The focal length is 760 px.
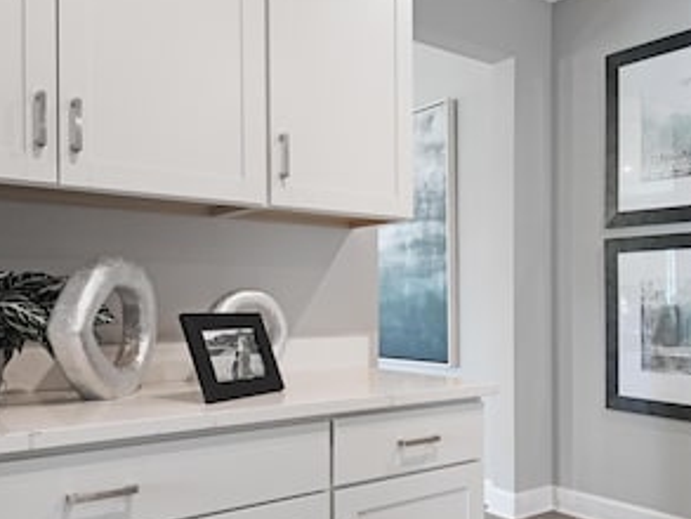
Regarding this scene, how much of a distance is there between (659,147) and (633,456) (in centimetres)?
145

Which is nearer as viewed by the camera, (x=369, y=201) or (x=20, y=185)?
(x=20, y=185)

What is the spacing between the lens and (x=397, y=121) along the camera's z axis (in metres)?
2.12

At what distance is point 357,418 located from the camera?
1611mm

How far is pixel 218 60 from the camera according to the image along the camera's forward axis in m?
1.83

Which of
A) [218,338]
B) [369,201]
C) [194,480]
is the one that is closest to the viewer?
[194,480]

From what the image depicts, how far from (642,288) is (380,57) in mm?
1922

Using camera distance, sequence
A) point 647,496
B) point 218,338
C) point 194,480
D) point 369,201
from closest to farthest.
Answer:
point 194,480, point 218,338, point 369,201, point 647,496

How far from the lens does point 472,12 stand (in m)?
3.67

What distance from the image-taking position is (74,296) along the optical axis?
5.16 feet

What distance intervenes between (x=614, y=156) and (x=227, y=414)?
2704 mm

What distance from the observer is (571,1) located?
3.86 m

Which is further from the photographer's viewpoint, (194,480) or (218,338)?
(218,338)

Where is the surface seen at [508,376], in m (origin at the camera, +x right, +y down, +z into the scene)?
(0.83, 0.59, 3.73)

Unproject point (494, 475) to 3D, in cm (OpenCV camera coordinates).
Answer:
(78, 114, 382)

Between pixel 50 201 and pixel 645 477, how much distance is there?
9.08ft

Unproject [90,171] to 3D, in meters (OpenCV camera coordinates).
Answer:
(-0.50, -0.17, 1.66)

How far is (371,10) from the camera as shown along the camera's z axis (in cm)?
208

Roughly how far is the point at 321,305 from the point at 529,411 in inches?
73.5

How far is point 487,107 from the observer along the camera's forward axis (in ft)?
13.2

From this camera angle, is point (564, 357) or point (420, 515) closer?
point (420, 515)

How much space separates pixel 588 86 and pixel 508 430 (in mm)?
1788

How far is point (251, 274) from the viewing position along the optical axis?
7.18 ft
